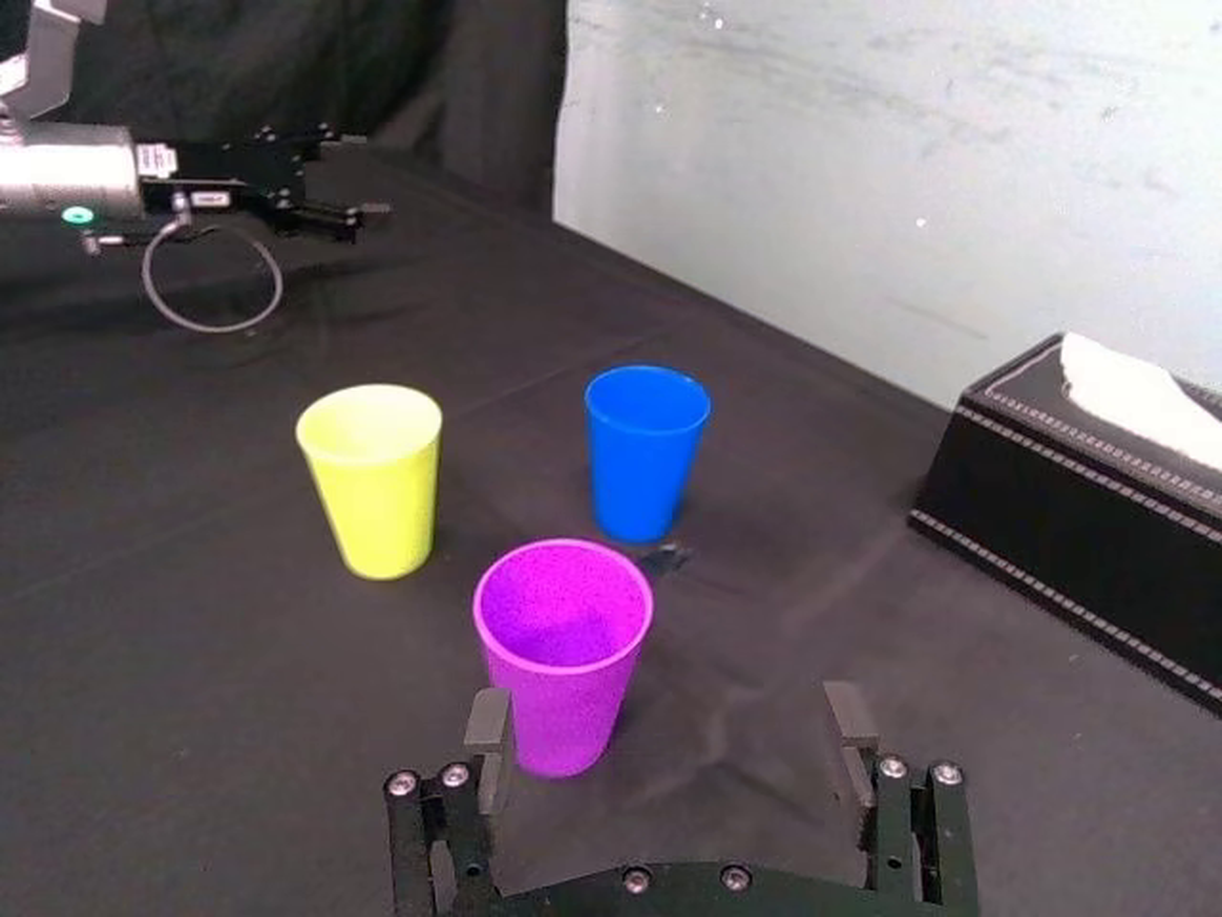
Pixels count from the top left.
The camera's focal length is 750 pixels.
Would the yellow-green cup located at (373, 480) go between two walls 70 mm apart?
Yes.
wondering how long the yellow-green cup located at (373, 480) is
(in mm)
96
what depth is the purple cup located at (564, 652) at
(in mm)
326
